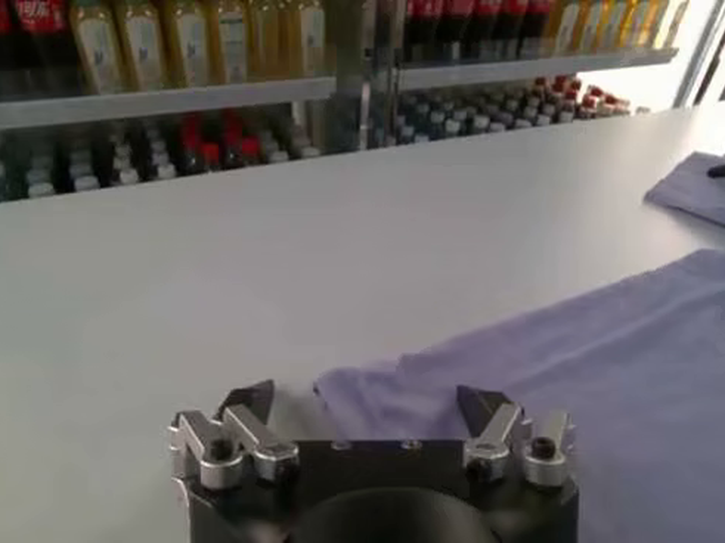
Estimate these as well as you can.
the depth at the point at <493, 27>?
(A) 106.4 centimeters
(B) 51.6 centimeters
(C) 219.5 centimeters
Answer:
(A)
I'm wondering how far the point at <563, 354> is from the point at <297, 233>.
(A) 18.5 centimeters
(B) 11.3 centimeters
Answer:
(A)
Please compare the point at <352, 263> and the point at <601, 62> and say which is nearer to the camera.
(A) the point at <352, 263>
(B) the point at <601, 62>
Answer:
(A)
How much distance separates the camera from the point at <563, 354>?
(A) 12.0 centimeters
(B) 57.7 centimeters
(C) 26.3 centimeters
(D) 126.8 centimeters
Answer:
(C)
which is deeper the point at <297, 233> or the point at <270, 65>
(A) the point at <270, 65>
(B) the point at <297, 233>
Answer:
(A)
At what distance from the camera does the point at <207, 282> appear?
(A) 29.1 centimeters
(B) 59.0 centimeters
Answer:
(A)
Could you tell me how far apart the point at <601, 62> and the point at <352, 263> really are?
(A) 117.3 centimeters
(B) 243.9 centimeters
Answer:
(A)
